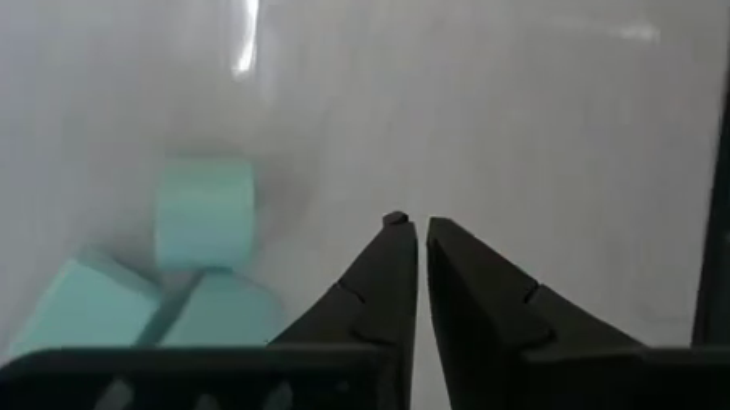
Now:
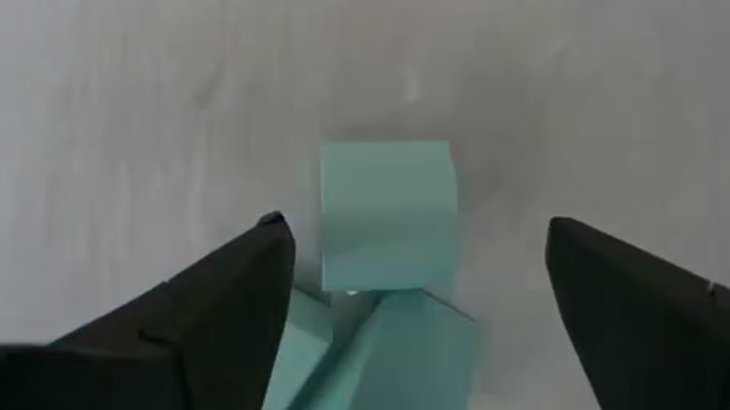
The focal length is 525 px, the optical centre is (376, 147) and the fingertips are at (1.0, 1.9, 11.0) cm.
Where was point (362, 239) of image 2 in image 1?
[188, 229]
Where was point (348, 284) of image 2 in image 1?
[176, 261]
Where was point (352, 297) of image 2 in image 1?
[180, 272]
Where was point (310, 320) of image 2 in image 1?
[146, 289]
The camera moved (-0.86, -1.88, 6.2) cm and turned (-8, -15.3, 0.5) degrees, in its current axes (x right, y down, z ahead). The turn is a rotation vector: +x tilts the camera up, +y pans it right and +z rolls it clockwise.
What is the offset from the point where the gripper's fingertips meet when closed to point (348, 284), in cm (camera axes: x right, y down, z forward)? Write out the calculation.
Match in image 1: (176, 261)
Lens distortion: small
With the camera's turn undone = (176, 261) rotated by (8, 15.3, -0.5) degrees = (328, 182)
Shift in y = 182 - 284 = -102 px
Pixels from centre = 182 - 147 = 35 px
Depth = (focal length · move down - pixels from centre · move ahead) / shift = (525 · (-1.88) - 35 · 6.2) / (-102) = (-987 - 217) / (-102) = -1204 / (-102) = 11.8 cm
Right of the camera = (x - centre x) · depth / focal length = (348 - 376) · 11.8 / 525 = -0.6 cm
Down from the camera = (y - centre y) · depth / focal length = (284 - 147) · 11.8 / 525 = 3.1 cm
From the fingertips = (right, down, depth) - fingertips = (-0.6, 3.1, 11.8) - (1.0, 1.9, 11.0) = (-1.6, 1.2, 0.8) cm
Between the fingers? maybe
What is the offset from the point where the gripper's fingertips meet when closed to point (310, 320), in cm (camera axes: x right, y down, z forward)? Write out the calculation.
Match in image 1: (146, 289)
Lens distortion: small
With the camera's turn undone = (146, 289) rotated by (8, 15.3, -0.5) degrees = (304, 206)
Shift in y = 206 - 320 = -114 px
Pixels from centre = 206 - 147 = 59 px
Depth = (focal length · move down - pixels from centre · move ahead) / shift = (525 · (-1.88) - 59 · 6.2) / (-114) = (-987 - 365.8) / (-114) = -1352.8 / (-114) = 11.9 cm
Right of the camera = (x - centre x) · depth / focal length = (310 - 376) · 11.9 / 525 = -1.5 cm
Down from the camera = (y - centre y) · depth / focal length = (320 - 147) · 11.9 / 525 = 3.9 cm
From the fingertips = (right, down, depth) - fingertips = (-1.5, 3.9, 11.9) - (1.0, 1.9, 11.0) = (-2.5, 2.0, 0.9) cm
Between the fingers? no
